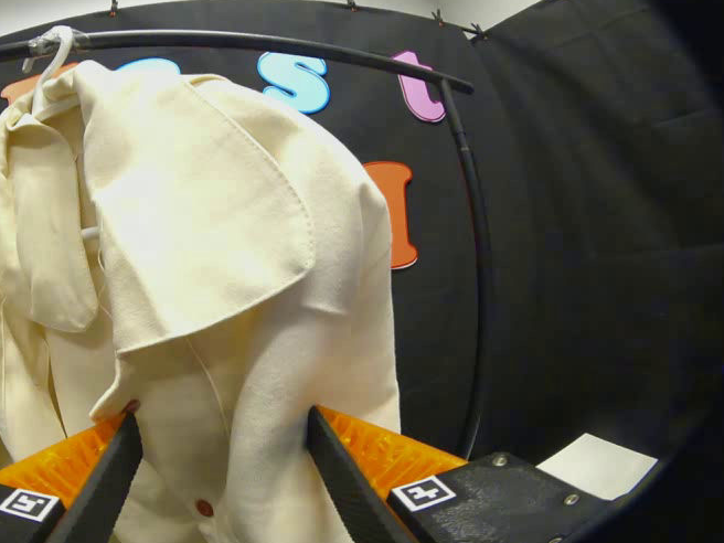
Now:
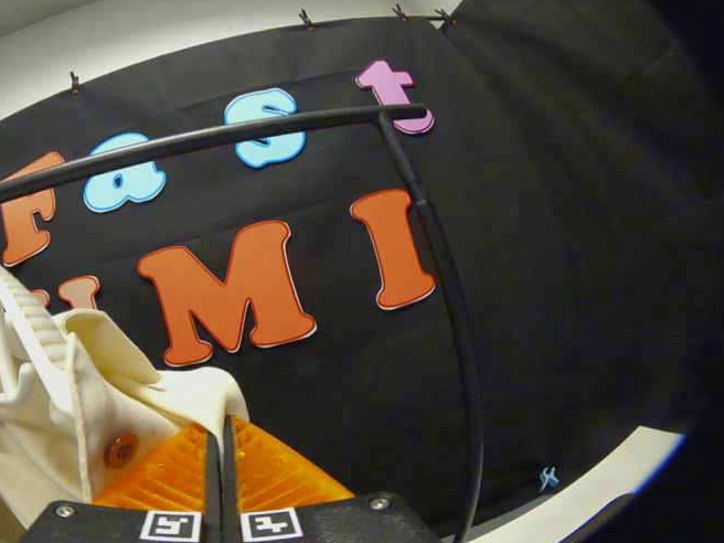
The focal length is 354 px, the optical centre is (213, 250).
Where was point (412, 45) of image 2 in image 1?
[441, 47]
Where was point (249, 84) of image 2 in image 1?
[286, 41]
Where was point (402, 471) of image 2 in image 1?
hidden
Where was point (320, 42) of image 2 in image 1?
[359, 22]
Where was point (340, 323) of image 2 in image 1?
hidden
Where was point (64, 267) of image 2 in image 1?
hidden
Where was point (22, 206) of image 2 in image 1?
hidden
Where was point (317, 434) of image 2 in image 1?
hidden
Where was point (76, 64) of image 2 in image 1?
out of view
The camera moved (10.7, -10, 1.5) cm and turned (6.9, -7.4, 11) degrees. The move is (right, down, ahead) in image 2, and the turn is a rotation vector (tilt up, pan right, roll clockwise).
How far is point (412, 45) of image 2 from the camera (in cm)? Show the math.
Same point in image 1: (441, 47)
Lens distortion: too large to triangulate
Depth by eye ≈ 91.0 cm
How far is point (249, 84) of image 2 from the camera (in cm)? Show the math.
Same point in image 1: (286, 41)
Lens distortion: too large to triangulate
Depth by eye ≈ 96.7 cm
